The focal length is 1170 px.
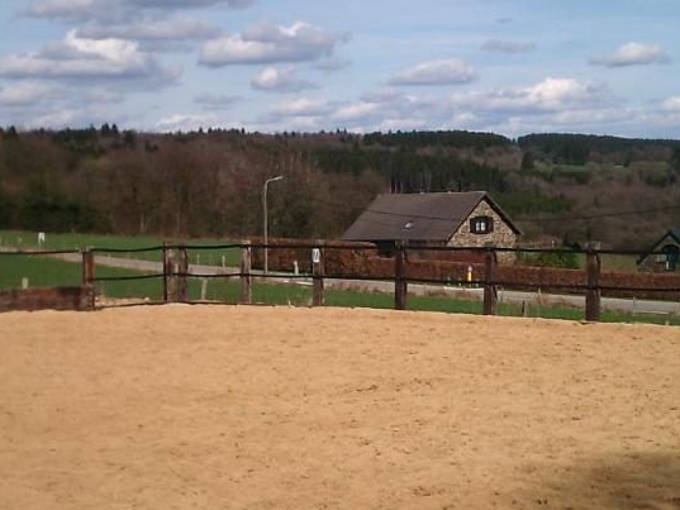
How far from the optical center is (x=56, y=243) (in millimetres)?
63762

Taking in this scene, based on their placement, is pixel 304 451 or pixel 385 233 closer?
pixel 304 451

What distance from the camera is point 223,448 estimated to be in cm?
946

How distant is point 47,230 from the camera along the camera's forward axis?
249 ft

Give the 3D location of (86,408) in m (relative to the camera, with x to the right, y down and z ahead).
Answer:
(-2.40, 1.46, 11.40)

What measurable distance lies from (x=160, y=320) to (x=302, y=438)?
7890mm

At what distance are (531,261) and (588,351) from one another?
49.8 m

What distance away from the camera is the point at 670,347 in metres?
12.4

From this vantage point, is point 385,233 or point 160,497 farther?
point 385,233

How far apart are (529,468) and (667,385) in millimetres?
2969

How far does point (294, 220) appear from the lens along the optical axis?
72.9 metres

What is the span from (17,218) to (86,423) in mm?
70148

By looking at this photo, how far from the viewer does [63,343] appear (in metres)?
15.5

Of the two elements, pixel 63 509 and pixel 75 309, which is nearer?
pixel 63 509

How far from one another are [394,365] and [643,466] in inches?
188

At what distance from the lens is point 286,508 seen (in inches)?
299

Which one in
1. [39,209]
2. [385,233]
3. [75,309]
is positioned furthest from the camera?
[39,209]

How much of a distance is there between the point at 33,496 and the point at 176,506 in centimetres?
114

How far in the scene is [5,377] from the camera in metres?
13.2

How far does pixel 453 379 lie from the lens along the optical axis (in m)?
11.7

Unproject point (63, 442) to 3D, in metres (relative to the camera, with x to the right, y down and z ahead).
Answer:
(-2.30, 1.57, 10.03)

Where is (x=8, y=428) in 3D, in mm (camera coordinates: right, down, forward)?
(-2937, 1546, 10691)

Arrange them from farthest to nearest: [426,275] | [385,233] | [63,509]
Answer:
1. [385,233]
2. [426,275]
3. [63,509]
